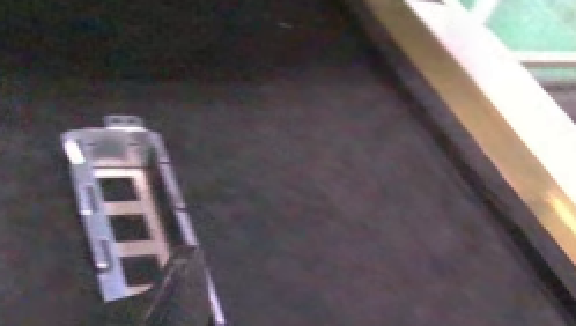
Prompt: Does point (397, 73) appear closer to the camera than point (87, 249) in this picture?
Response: no

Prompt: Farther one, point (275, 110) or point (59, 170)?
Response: Farther: point (275, 110)

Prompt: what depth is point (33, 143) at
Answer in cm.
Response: Around 27.1 centimetres.

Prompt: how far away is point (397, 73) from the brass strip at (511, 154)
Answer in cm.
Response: They're about 9.1 centimetres apart.

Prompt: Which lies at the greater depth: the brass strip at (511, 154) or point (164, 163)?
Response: The farther one is the brass strip at (511, 154).

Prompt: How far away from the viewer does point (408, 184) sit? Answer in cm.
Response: Maybe 34.0 centimetres.

